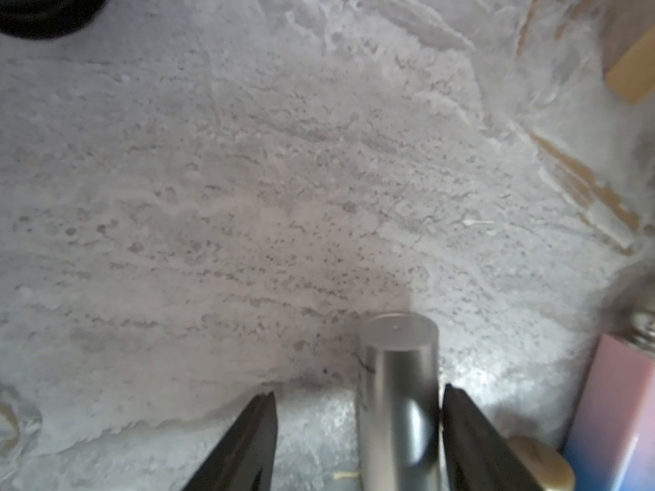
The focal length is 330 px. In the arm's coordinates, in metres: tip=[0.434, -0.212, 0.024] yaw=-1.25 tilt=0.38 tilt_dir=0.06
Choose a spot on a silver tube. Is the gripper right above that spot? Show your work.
Silver tube: pixel (398, 393)
Where the gripper would land: (356, 387)
Gap right in the image ~ 0.009 m
Gap up in the image ~ 0.010 m
Image right, in the arm's axes = (cos(yaw), sin(yaw)) = (cos(-1.25), sin(-1.25)) = (0.315, -0.949)
Image up, in the arm's axes = (-sin(yaw), cos(yaw)) = (0.949, 0.315)
Move = gap right * image right + gap up * image up = 0.009 * (0.315, -0.949) + 0.010 * (0.949, 0.315) = (0.012, -0.005) m
Goal = tip + move = (0.434, -0.212) + (0.012, -0.005) = (0.446, -0.217) m
Length of the move = sqrt(0.012**2 + (-0.005)**2) = 0.013 m
Lined up (within 0.02 m)? 0.013 < 0.02, so yes
